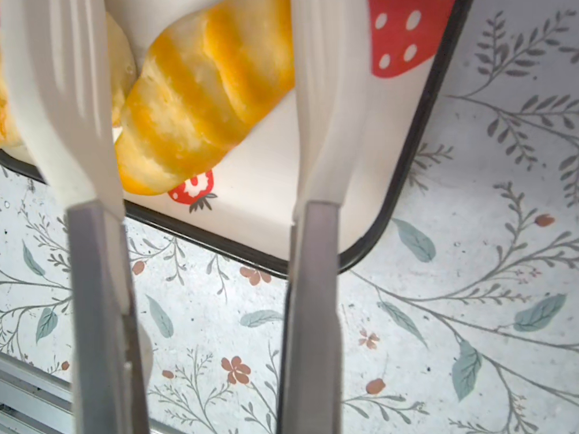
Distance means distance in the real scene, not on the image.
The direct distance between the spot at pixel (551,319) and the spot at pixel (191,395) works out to 0.196m.
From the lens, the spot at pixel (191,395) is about 0.243m away.
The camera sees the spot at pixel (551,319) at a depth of 0.202m.
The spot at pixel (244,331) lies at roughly 0.229m from the camera.
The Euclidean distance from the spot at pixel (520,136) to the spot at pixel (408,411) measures 0.138m.
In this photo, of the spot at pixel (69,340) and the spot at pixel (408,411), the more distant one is the spot at pixel (69,340).
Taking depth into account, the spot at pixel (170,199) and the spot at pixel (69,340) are 0.137m apart.
